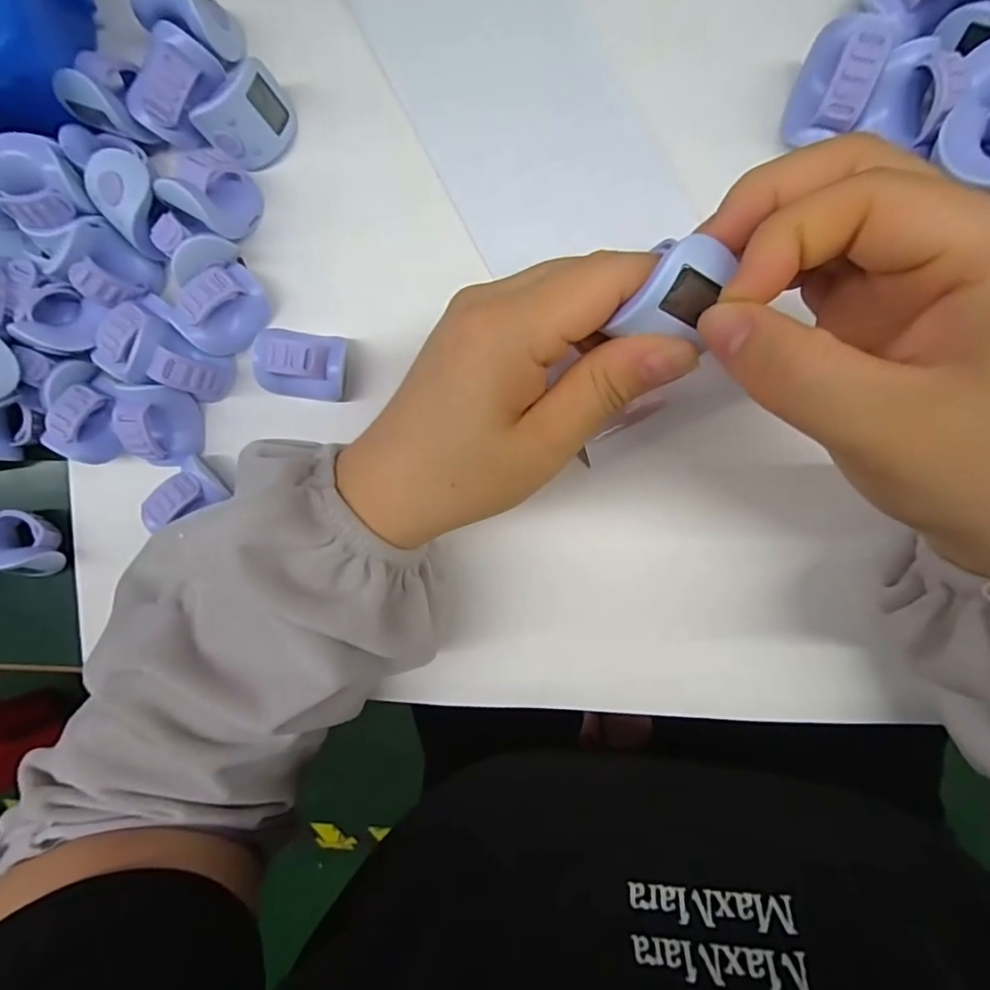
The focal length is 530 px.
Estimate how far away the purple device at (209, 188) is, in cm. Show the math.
Opposite edges: (174, 164), (261, 217)
Actual span ≈ 4.5 cm
Span in the image = √((261 − 174)² + (217 − 164)²) = 102 px
Depth = focal length × actual span ÷ span in the image = 530 × 4.5 ÷ 102 = 23.4 cm
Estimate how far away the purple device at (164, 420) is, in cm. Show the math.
Opposite edges: (111, 424), (204, 424)
Actual span ≈ 4.4 cm
Span in the image = 204 − 111 = 93 px
Depth = focal length × actual span ÷ span in the image = 530 × 4.4 ÷ 93 = 25.1 cm
